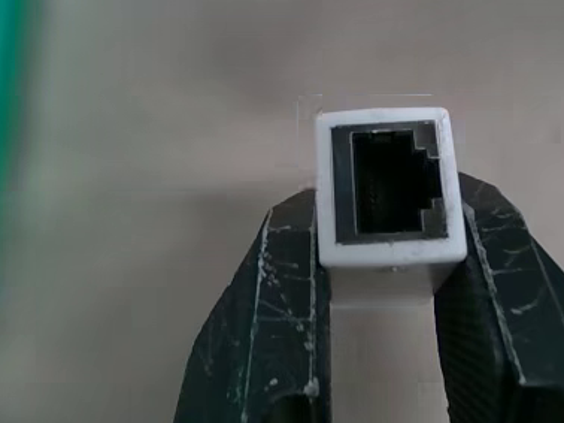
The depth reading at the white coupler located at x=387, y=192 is 0.081 m.
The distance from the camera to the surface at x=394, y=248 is 0.072 m.
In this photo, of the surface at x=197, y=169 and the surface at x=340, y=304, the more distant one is the surface at x=197, y=169.
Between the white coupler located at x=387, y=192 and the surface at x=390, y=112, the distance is 0.011 m.
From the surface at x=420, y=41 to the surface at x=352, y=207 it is 0.063 m.
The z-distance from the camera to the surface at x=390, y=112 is 0.078 m.
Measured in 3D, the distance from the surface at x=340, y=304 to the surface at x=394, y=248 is 0.019 m.
